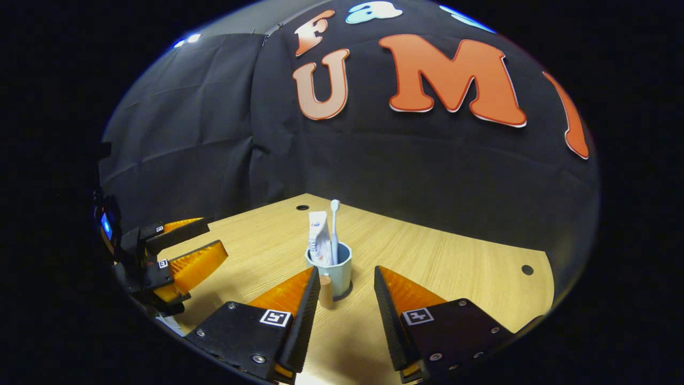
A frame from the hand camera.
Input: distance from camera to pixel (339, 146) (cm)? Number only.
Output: 53.5
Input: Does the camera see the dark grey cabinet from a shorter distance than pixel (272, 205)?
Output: Not in this picture.
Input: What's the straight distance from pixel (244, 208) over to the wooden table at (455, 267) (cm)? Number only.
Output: 89.0
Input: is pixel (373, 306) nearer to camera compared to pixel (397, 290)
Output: No.
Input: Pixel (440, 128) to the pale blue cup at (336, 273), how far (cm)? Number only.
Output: 39.8
